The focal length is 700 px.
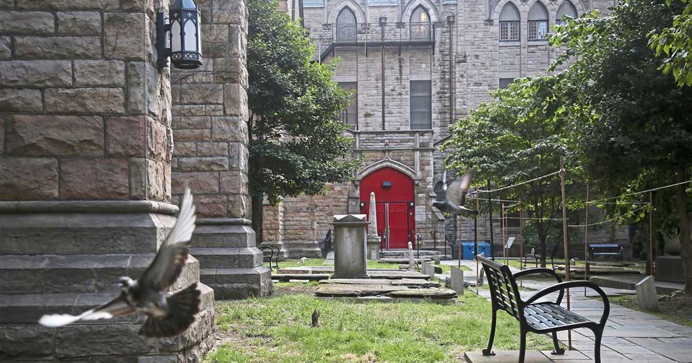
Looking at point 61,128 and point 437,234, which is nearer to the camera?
point 61,128

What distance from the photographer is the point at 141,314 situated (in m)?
5.42

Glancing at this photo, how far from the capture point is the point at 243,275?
11.1 meters

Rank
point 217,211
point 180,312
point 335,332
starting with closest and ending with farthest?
point 180,312
point 335,332
point 217,211

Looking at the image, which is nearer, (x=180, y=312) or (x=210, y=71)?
(x=180, y=312)

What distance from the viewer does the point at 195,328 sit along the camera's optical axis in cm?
606

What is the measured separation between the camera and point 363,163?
118 ft

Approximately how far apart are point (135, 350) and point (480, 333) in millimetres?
4186

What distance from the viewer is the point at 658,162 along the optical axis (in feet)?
38.9

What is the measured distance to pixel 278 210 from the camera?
2889cm

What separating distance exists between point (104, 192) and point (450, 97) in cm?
3515

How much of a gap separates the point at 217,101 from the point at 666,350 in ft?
24.7

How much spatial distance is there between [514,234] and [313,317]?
30462 millimetres

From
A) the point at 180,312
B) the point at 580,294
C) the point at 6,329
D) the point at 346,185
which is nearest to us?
the point at 180,312

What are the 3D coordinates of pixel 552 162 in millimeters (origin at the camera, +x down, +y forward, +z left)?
(-601, 21672, -6430)

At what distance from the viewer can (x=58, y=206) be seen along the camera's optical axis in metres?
5.77

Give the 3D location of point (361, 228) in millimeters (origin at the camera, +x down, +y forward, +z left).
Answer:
(1038, 15391, -338)

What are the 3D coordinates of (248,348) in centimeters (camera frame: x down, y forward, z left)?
(164, 683, 96)

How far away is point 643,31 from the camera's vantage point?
11844 mm

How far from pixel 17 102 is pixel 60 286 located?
1579 millimetres

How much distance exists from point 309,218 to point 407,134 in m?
8.07

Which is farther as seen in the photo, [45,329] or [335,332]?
[335,332]

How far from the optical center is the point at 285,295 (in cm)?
1159
